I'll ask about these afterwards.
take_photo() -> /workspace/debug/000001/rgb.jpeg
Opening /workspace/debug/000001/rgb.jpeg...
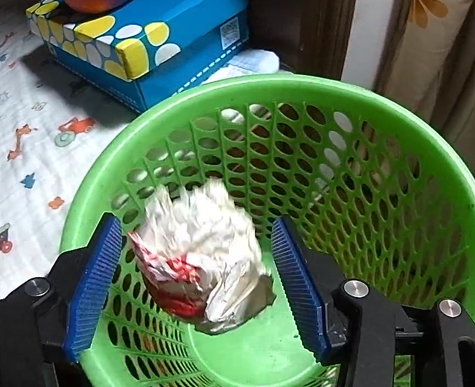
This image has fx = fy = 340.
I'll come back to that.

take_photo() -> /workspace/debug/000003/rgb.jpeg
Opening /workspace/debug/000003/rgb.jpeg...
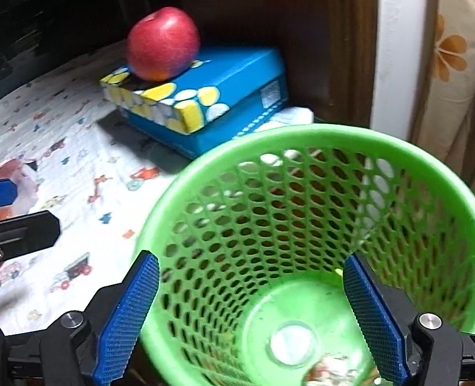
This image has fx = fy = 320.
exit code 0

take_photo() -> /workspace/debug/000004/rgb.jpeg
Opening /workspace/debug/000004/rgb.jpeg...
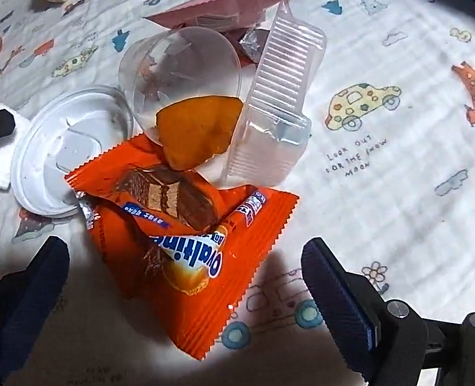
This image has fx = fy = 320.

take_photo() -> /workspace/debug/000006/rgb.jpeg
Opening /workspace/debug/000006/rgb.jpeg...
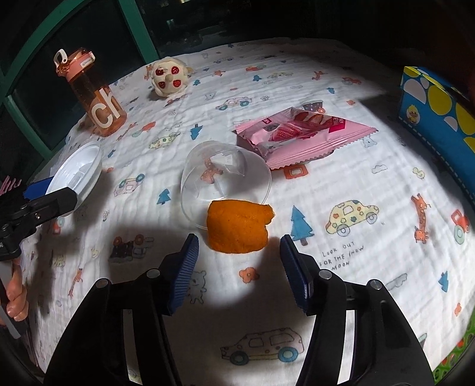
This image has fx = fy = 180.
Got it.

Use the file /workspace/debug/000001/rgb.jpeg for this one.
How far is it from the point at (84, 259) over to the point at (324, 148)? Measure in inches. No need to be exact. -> The estimated distance from the point at (324, 148) to the point at (84, 259) is 10 inches.
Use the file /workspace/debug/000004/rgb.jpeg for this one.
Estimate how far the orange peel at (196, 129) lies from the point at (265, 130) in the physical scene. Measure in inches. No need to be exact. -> Between the point at (265, 130) and the orange peel at (196, 129), the distance is 2 inches.
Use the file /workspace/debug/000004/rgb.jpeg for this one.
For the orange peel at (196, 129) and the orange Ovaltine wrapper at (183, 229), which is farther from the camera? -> Between the orange peel at (196, 129) and the orange Ovaltine wrapper at (183, 229), the object deeper in the scene is the orange peel.
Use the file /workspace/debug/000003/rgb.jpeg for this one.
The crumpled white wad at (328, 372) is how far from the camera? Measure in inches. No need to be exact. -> The depth at the crumpled white wad at (328, 372) is 12 inches.
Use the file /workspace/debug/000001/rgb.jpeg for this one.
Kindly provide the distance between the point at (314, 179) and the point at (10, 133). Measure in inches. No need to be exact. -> From the point at (314, 179) to the point at (10, 133) it is 13 inches.
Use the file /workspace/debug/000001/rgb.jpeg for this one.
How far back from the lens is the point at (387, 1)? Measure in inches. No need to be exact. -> The camera is separated from the point at (387, 1) by 19 inches.
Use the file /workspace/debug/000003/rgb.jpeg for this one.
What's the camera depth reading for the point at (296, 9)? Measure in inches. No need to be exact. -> Along the camera's viewing axis, the point at (296, 9) is 12 inches out.
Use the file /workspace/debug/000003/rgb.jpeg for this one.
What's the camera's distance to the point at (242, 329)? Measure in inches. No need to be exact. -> The distance between the lens and the point at (242, 329) is 16 inches.
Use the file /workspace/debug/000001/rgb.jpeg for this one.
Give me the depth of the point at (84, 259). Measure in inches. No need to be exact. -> The point at (84, 259) appears at a camera distance of 4 inches.
